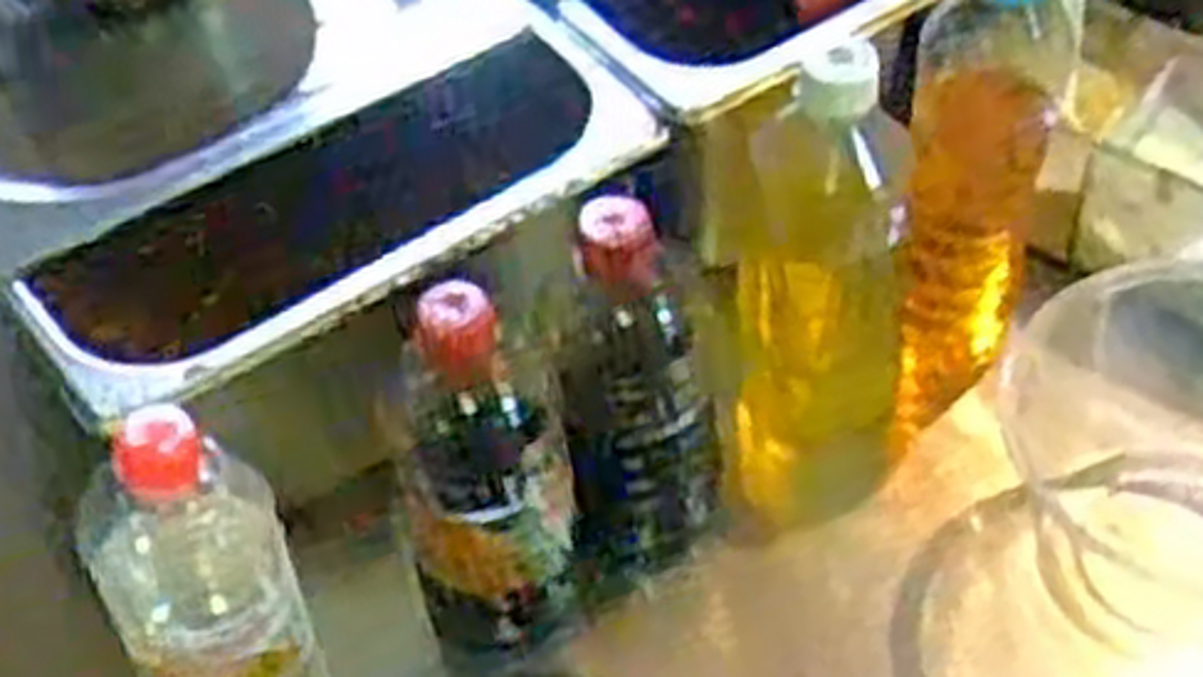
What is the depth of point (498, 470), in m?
0.691
